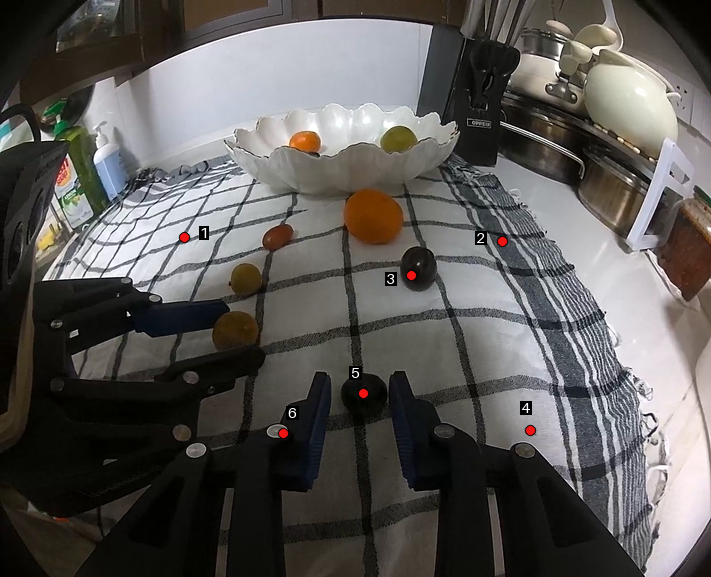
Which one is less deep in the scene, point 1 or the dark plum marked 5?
The dark plum marked 5.
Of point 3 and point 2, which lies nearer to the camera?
Point 3.
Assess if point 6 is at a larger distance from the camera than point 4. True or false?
False.
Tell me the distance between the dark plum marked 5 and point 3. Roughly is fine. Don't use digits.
Three inches.
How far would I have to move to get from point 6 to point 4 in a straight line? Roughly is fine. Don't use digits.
Five inches.
